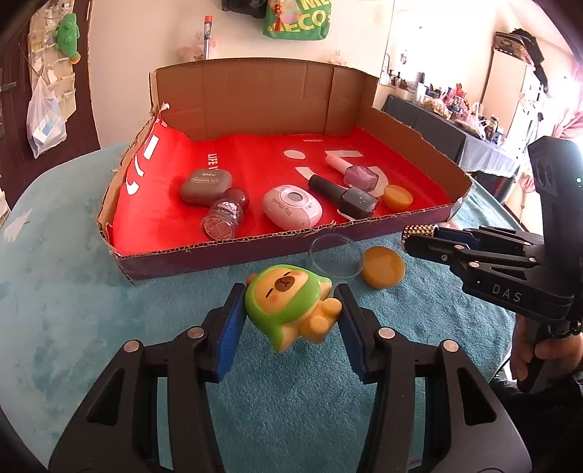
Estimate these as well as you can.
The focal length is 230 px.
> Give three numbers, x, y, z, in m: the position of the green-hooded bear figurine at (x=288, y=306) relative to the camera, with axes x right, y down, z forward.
(0.000, 0.032, 0.095)
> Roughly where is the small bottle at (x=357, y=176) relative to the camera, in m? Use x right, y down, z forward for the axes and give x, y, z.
(0.080, -0.066, 0.251)
